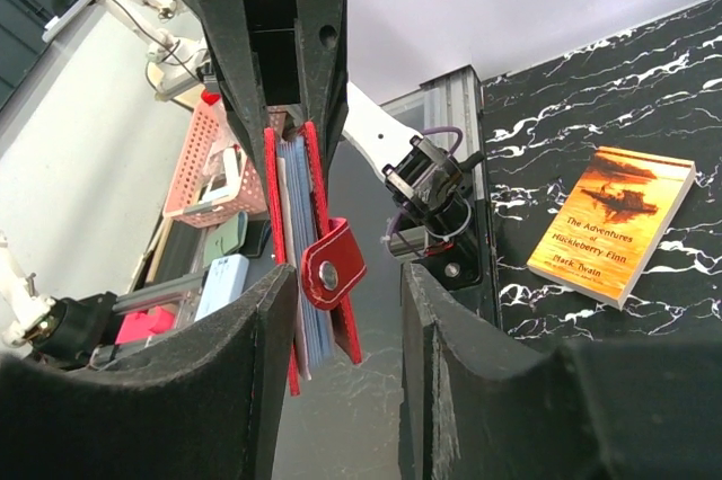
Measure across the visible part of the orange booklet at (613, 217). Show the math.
Actual span ≈ 10.9 cm
Opposite edges: (571, 193), (657, 242)
Span in pixels = √((657 − 571)² + (242 − 193)²) = 99 px
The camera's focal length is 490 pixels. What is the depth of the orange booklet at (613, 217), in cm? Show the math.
Distance = focal length × actual span ÷ span in pixels = 490 × 10.9 ÷ 99 = 53.9 cm
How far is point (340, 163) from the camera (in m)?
0.88
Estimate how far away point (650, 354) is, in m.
0.03
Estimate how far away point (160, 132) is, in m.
2.71
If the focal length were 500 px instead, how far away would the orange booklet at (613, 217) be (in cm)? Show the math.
Distance = focal length × actual span ÷ span in pixels = 500 × 10.9 ÷ 99 = 55.1 cm
